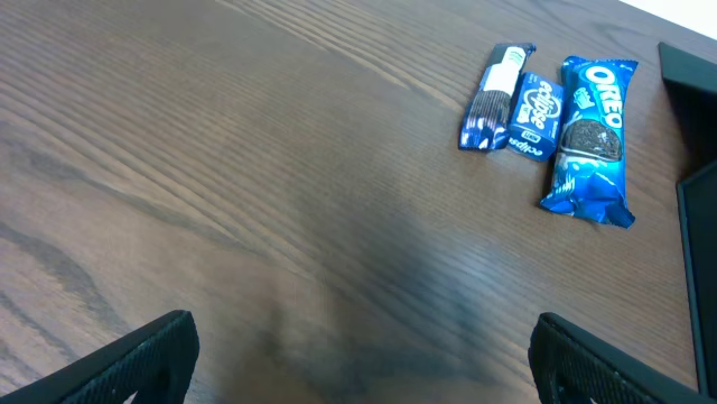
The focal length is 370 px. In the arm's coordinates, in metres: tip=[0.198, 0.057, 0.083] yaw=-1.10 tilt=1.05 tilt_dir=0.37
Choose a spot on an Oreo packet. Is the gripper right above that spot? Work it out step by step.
Oreo packet: pixel (586, 196)
Spot straight below the gripper: (321, 381)
Offset right in the picture ≈ 0.159 m
Offset up in the picture ≈ 0.108 m
Picture right, in the arm's axes = (cos(yaw), sin(yaw)) = (cos(-1.10), sin(-1.10)) = (0.454, -0.891)
Picture up, in the arm's axes = (-sin(yaw), cos(yaw)) = (0.891, 0.454)
Move = offset right × picture right + offset up × picture up = 0.159 × (0.454, -0.891) + 0.108 × (0.891, 0.454) = (0.168, -0.093) m
New position = tip + move = (0.198, 0.057) + (0.168, -0.093) = (0.366, -0.036) m
Distance to move = √(0.168² + (-0.093)²) = 0.192 m
Lined up (within 0.02 m)? 0.192 ≥ 0.02, so no
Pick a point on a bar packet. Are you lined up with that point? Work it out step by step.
Bar packet: pixel (484, 130)
Spot straight below the gripper: (321, 381)
Offset right in the picture ≈ 0.103 m
Offset up in the picture ≈ 0.162 m
Picture right, in the arm's axes = (cos(yaw), sin(yaw)) = (cos(-1.10), sin(-1.10)) = (0.454, -0.891)
Picture up, in the arm's axes = (-sin(yaw), cos(yaw)) = (0.891, 0.454)
Move = offset right × picture right + offset up × picture up = 0.103 × (0.454, -0.891) + 0.162 × (0.891, 0.454) = (0.191, -0.018) m
New position = tip + move = (0.198, 0.057) + (0.191, -0.018) = (0.389, 0.039) m
Distance to move = √(0.191² + (-0.018)²) = 0.192 m
Lined up (within 0.02 m)? 0.192 ≥ 0.02, so no
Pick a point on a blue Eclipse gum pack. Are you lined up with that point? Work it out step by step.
Blue Eclipse gum pack: pixel (533, 128)
Spot straight below the gripper: (321, 381)
Offset right in the picture ≈ 0.141 m
Offset up in the picture ≈ 0.168 m
Picture right, in the arm's axes = (cos(yaw), sin(yaw)) = (cos(-1.10), sin(-1.10)) = (0.454, -0.891)
Picture up, in the arm's axes = (-sin(yaw), cos(yaw)) = (0.891, 0.454)
Move = offset right × picture right + offset up × picture up = 0.141 × (0.454, -0.891) + 0.168 × (0.891, 0.454) = (0.214, -0.049) m
New position = tip + move = (0.198, 0.057) + (0.214, -0.049) = (0.412, 0.008) m
Distance to move = √(0.214² + (-0.049)²) = 0.220 m
Lined up (within 0.02 m)? 0.220 ≥ 0.02, so no
